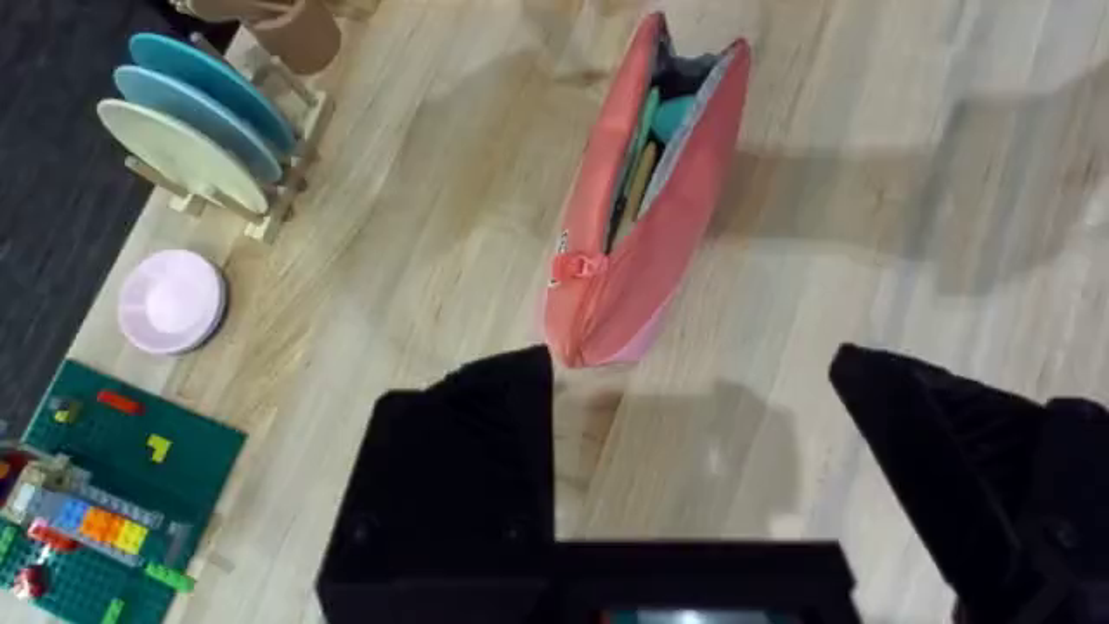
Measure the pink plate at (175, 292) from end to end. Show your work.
Actual size ≈ 7.8 cm
Endpoints: (132, 342), (210, 265)
Size in the image = sqrt((210 - 132)^2 + (342 - 265)^2) = 110 px
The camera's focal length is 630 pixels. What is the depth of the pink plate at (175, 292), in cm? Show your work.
Depth = focal length * actual size / size in the image = 630 * 7.8 / 110 = 44.7 cm
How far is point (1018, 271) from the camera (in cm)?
42.7
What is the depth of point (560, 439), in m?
0.433
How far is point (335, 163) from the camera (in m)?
0.494
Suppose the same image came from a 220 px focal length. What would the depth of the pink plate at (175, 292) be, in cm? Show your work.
Depth = focal length * actual size / size in the image = 220 * 7.8 / 110 = 15.6 cm
